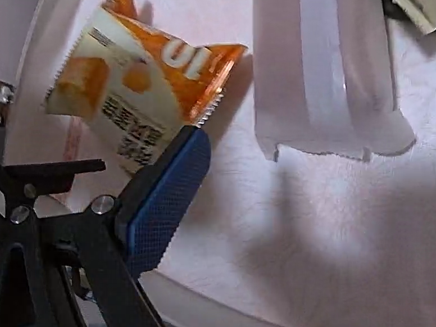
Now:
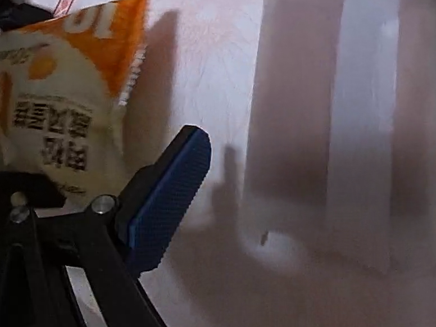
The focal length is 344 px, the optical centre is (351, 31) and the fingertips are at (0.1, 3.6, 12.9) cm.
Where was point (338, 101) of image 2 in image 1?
[305, 43]
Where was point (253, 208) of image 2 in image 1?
[265, 130]
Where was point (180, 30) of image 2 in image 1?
[199, 24]
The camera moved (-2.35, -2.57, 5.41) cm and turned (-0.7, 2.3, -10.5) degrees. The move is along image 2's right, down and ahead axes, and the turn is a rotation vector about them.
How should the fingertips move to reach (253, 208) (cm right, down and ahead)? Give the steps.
Same point in image 1: (265, 130)
Lens distortion: too large to triangulate
Depth: about 11.1 cm
Right of the camera: about -3.6 cm
Down from the camera: about 6.5 cm
Offset = (right, down, depth) - fingertips = (-3.6, 6.5, 11.1) - (0.1, 3.6, 12.9) = (-3.7, 2.9, -1.8) cm
Would the fingertips close on that exact spot? no
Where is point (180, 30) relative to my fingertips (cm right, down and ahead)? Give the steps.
Same point in image 1: (199, 24)
Lens distortion: too large to triangulate
Depth: about 14.8 cm
Right of the camera: about -8.1 cm
Down from the camera: about -0.1 cm
Offset = (right, down, depth) - fingertips = (-8.1, -0.1, 14.8) - (0.1, 3.6, 12.9) = (-8.2, -3.7, 1.9) cm
Would the fingertips close on that exact spot? no
